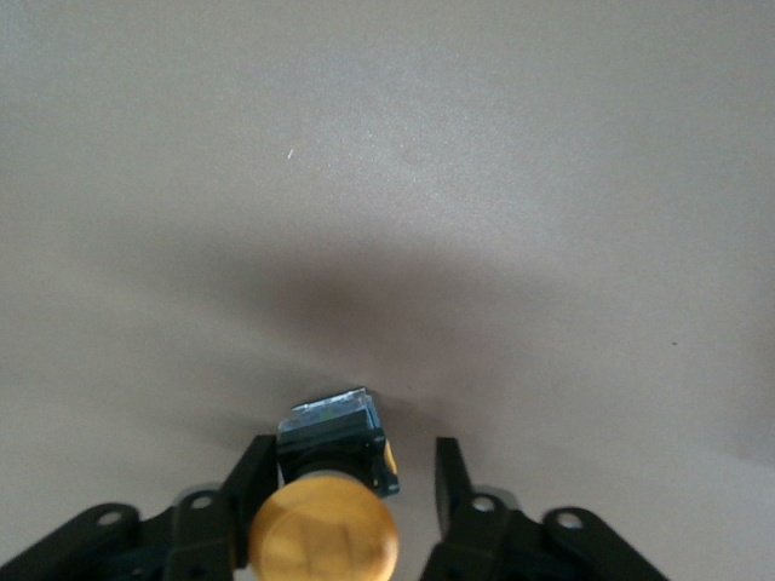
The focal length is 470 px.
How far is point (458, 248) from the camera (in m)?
0.186
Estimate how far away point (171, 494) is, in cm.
20.3
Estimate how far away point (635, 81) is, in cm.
17.6
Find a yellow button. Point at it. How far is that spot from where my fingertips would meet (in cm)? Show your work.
Where the fingertips would meet: at (359, 462), depth ≈ 16.4 cm
Yellow button: at (323, 529), depth ≈ 11.7 cm
Forward = object depth - fingertip depth = 11.7 - 16.4 = -4.7 cm
Right of the fingertips ≈ -0.6 cm
Down from the fingertips ≈ 0.0 cm
Straight-line distance = √(forward² + right² + down²) = √((-4.7)² + (-0.6)² + 0.0²) = 4.7 cm
